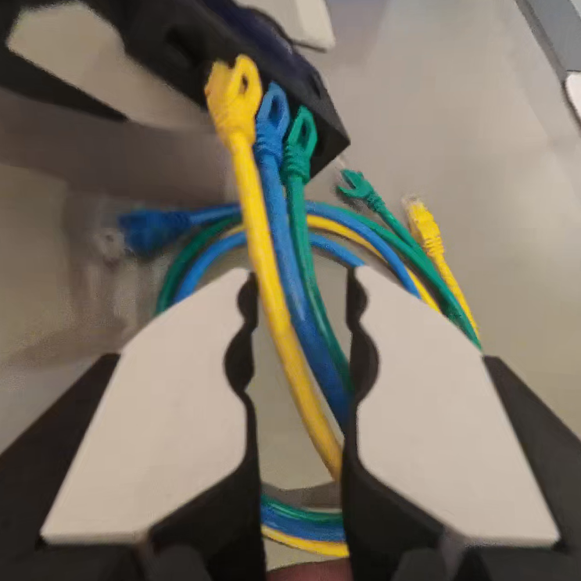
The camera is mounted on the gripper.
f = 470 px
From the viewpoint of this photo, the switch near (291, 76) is 163 millimeters away.
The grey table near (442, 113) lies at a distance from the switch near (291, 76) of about 222 millimeters.
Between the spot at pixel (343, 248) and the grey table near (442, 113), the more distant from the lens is the grey table near (442, 113).
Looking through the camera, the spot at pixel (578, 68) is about 473 millimeters away.
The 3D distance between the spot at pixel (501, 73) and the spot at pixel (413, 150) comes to 161 millimeters.
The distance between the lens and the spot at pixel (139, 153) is 227 millimeters.
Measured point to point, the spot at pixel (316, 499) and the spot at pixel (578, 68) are 503 millimeters apart.
